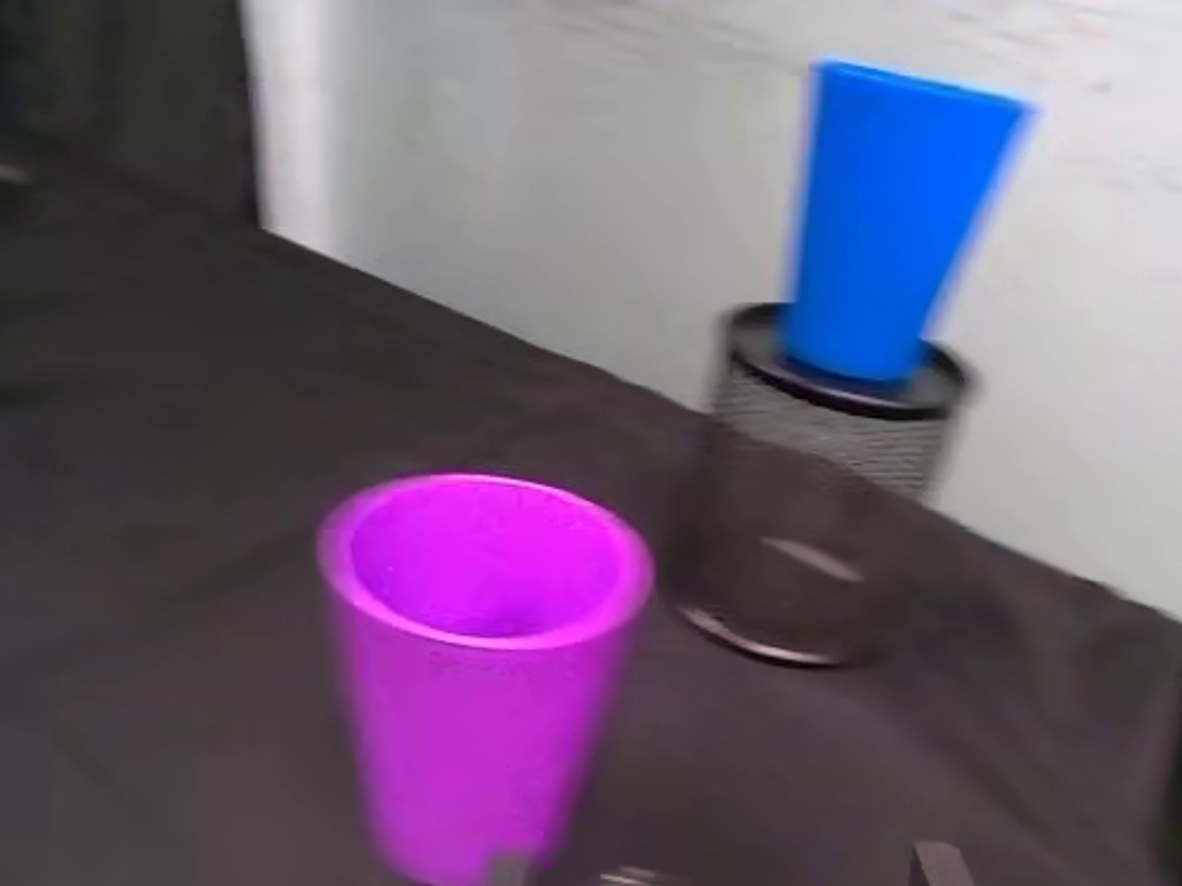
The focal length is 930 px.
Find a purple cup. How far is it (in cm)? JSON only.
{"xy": [485, 591], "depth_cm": 23.0}
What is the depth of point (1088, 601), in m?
0.389
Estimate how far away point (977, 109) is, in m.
0.237
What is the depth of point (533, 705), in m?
0.179
